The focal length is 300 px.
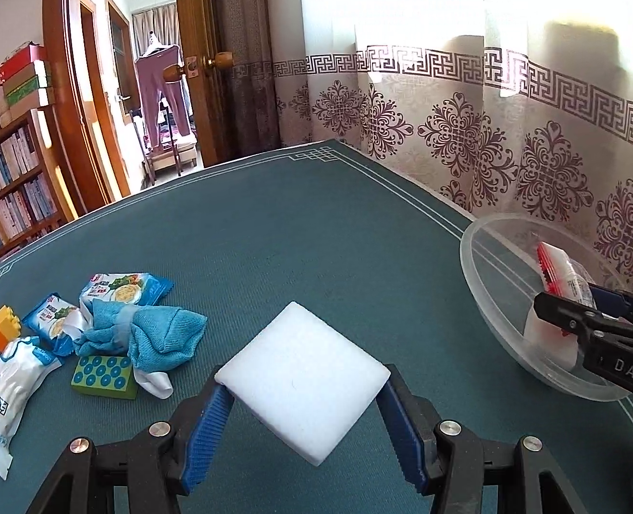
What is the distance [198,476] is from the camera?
0.206 ft

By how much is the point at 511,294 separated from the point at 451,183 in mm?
303

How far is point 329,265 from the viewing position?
0.270 meters

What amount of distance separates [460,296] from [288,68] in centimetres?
80.4

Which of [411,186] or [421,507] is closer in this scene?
[421,507]

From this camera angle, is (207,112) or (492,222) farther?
(207,112)

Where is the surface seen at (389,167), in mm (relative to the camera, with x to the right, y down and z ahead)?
(117, -146, 454)

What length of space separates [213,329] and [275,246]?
0.364 feet

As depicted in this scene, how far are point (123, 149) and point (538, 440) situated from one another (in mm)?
2926

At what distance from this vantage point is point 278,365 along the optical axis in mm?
100

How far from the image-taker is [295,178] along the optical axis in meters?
0.425

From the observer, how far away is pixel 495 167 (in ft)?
0.943

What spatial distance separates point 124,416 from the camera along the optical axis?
0.499 feet

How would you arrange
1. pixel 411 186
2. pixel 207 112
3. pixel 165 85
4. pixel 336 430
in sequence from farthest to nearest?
pixel 165 85 → pixel 207 112 → pixel 411 186 → pixel 336 430

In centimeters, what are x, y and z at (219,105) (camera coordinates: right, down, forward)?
(-29.2, -48.0, 80.4)

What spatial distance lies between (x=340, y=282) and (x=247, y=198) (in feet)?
0.664

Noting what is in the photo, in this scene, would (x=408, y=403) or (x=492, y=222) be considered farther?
(x=492, y=222)

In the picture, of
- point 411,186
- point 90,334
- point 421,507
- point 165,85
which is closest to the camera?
point 421,507

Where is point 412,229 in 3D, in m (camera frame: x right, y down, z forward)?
(0.105, -0.032, 0.314)

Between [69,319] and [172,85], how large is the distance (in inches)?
103.08

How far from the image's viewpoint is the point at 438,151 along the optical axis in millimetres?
457

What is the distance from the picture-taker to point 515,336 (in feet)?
0.509

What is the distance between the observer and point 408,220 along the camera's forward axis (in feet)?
1.073
